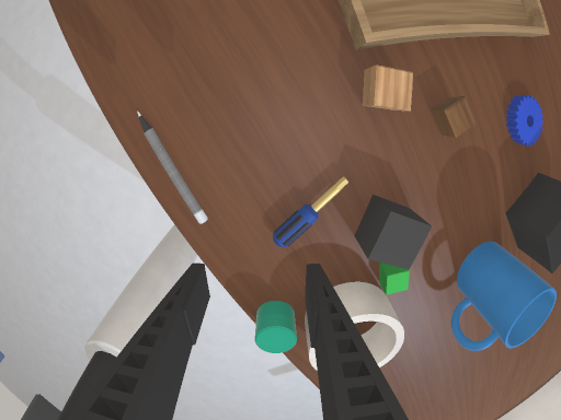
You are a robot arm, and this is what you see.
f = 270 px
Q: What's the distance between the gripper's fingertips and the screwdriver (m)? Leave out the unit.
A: 0.107
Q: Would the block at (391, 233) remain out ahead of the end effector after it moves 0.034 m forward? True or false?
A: true
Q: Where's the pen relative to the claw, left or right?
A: left
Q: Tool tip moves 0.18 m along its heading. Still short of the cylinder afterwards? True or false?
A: false
